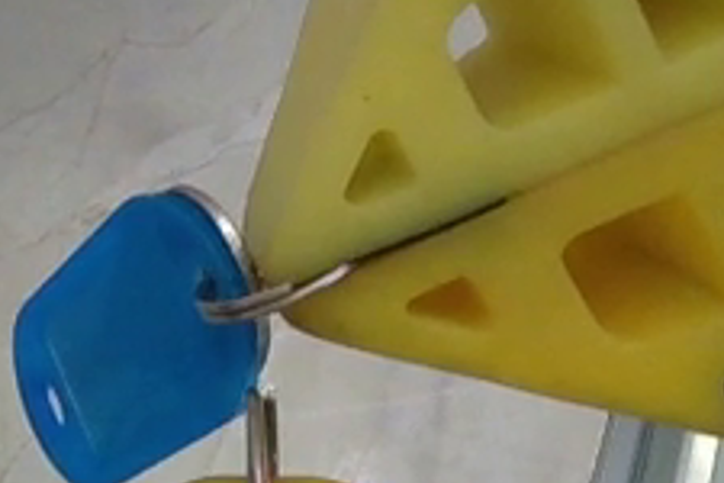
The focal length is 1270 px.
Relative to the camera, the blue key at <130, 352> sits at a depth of 4.1 in.
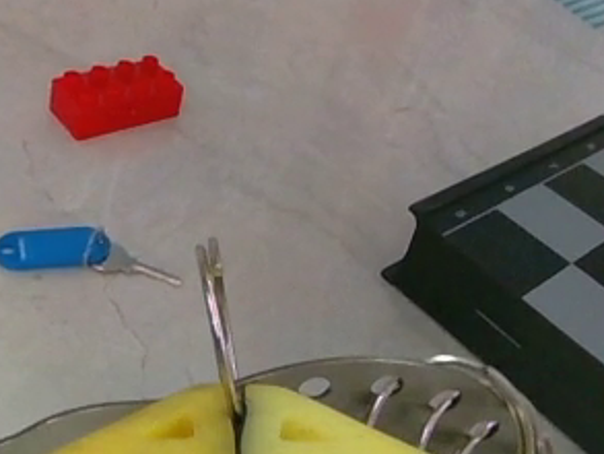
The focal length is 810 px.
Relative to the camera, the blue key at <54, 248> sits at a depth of 13.3 in.
